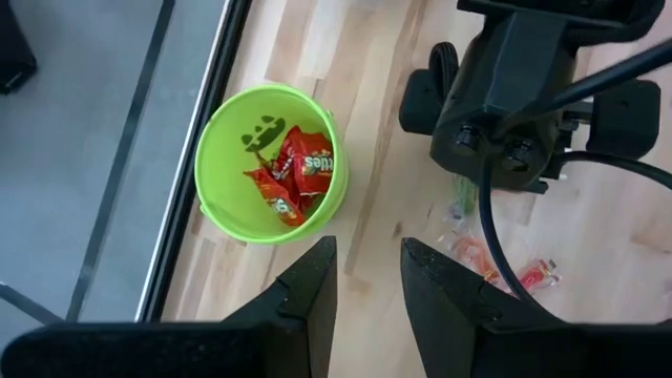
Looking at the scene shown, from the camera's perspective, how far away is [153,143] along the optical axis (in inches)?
60.61

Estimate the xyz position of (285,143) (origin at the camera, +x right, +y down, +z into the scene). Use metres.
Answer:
(-0.060, -0.054, 0.379)

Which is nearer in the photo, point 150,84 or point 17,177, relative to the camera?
point 150,84

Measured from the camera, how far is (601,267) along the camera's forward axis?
1.081ft

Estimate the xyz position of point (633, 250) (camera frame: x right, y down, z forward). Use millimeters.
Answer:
(283, 56, 323)

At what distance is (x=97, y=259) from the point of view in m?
1.586

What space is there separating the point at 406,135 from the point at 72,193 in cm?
188.5

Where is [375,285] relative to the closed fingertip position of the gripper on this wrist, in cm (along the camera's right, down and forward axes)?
(3.2, 8.7, 28.0)

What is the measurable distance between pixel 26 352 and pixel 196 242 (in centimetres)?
45.5

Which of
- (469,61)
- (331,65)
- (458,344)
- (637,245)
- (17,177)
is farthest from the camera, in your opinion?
(17,177)

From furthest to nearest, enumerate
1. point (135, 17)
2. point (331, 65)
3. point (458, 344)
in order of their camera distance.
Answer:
point (135, 17)
point (331, 65)
point (458, 344)

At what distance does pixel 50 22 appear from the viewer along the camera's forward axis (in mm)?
1788

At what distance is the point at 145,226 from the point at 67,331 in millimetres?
1710

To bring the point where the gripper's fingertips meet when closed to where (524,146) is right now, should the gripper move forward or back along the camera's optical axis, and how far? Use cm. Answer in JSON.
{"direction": "forward", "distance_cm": 6.1}

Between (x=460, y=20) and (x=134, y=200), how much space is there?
159.9cm

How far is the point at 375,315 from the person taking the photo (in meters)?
0.387

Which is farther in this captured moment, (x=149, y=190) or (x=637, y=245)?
(x=149, y=190)

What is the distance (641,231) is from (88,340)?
42.8 centimetres

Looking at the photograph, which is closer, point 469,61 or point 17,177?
point 469,61

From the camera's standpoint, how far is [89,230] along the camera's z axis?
161.2 centimetres

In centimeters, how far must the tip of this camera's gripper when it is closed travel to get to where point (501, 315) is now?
5.3

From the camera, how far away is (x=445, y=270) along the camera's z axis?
3.16 inches

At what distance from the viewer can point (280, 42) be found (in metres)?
0.445

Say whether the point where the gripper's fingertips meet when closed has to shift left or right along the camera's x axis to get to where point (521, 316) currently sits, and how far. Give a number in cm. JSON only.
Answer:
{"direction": "right", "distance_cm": 2.2}

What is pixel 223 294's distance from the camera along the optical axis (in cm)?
44.2

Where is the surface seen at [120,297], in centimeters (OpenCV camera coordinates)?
(-99.5, 47.9, 153.1)

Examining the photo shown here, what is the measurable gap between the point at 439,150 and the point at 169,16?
1.801 m
